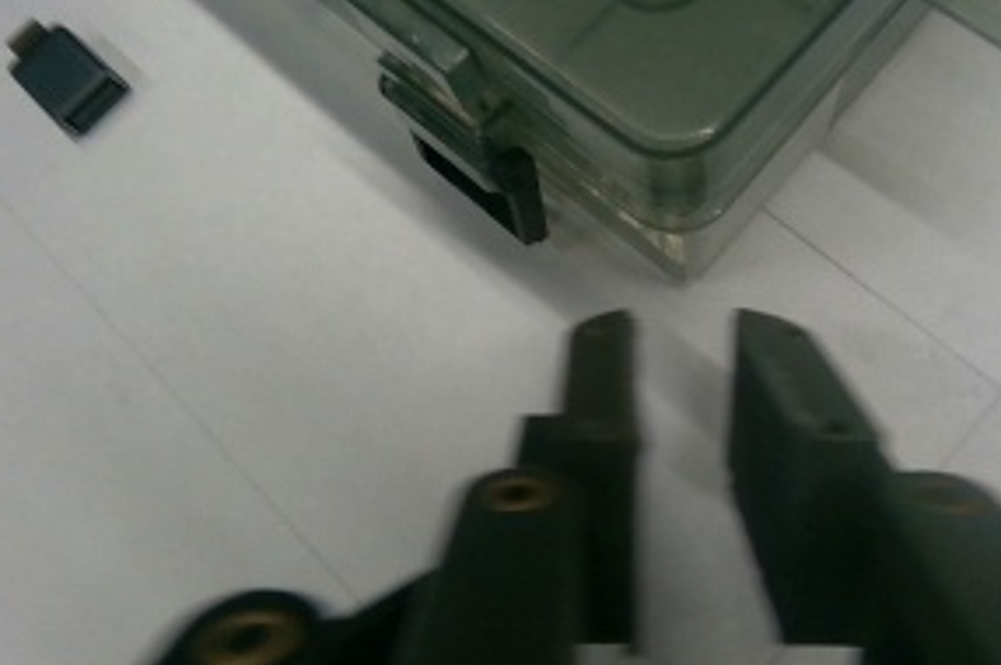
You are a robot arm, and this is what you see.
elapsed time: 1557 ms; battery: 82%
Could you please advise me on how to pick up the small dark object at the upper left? Please grip it gently by its opposite sides and lift it straight up.
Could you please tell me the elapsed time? 1557 ms
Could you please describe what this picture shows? A dark two-fingered gripper reaches over a pale surface towards a clear container with a greenish see-through lid and a side latch, with a small dark object lying at the upper left.
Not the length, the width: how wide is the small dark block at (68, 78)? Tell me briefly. The span of the small dark block at (68, 78) from edge to edge is 0.015 m.
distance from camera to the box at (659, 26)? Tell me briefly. The box at (659, 26) appears at a camera distance of 0.087 m.
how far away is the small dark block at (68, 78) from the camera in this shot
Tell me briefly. The distance from the camera to the small dark block at (68, 78) is 0.147 m.
